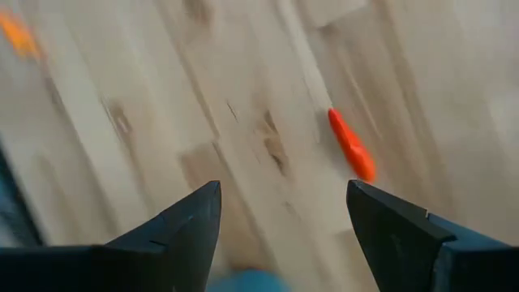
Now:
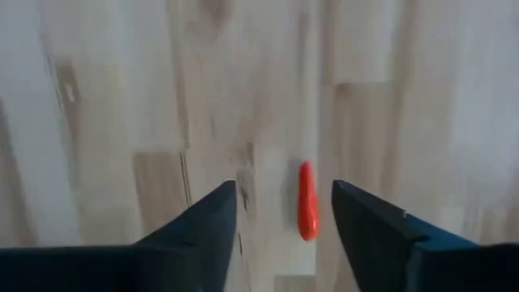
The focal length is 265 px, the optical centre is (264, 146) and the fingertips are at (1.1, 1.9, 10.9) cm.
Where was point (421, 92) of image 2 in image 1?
out of view
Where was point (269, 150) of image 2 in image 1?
[285, 112]
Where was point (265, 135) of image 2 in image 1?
[277, 101]
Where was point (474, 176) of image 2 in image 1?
out of view
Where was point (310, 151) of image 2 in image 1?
[323, 100]
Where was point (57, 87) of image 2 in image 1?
[114, 123]
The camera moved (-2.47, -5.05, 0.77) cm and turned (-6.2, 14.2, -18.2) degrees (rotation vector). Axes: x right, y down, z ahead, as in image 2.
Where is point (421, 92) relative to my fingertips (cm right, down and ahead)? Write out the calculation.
In image 1: out of view, so can't triangulate
Depth ≈ 16.9 cm
Right of the camera = (x - centre x) * depth / focal length = (421 - 264) * 16.9 / 265 = 10.0 cm
Down from the camera = (y - centre y) * depth / focal length = (92 - 146) * 16.9 / 265 = -3.4 cm
From the fingertips = (right, down, depth) - fingertips = (10.0, -3.4, 16.9) - (1.1, 1.9, 10.9) = (8.9, -5.3, 6.0) cm
Would the fingertips close on that exact spot? no
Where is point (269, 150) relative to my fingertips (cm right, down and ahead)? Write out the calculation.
In image 1: (285, 112)
Lens distortion: small
With the camera's turn undone = (285, 112) rotated by (6.2, -14.2, 18.2) degrees = (234, 80)
Parallax in y = 80 - 150 = -70 px
Pixels from centre = 80 - 146 = -66 px
Depth = (focal length * move down - pixels from centre * move ahead) / parallax = (265 * (-5.05) - (-66) * 0.77) / (-70) = (-1338.25 - (-50.82)) / (-70) = -1287.43 / (-70) = 18.4 cm
Right of the camera = (x - centre x) * depth / focal length = (269 - 264) * 18.4 / 265 = 0.3 cm
Down from the camera = (y - centre y) * depth / focal length = (150 - 146) * 18.4 / 265 = 0.3 cm
From the fingertips = (right, down, depth) - fingertips = (0.3, 0.3, 18.4) - (1.1, 1.9, 10.9) = (-0.8, -1.6, 7.5) cm
Would the fingertips close on that exact spot? no
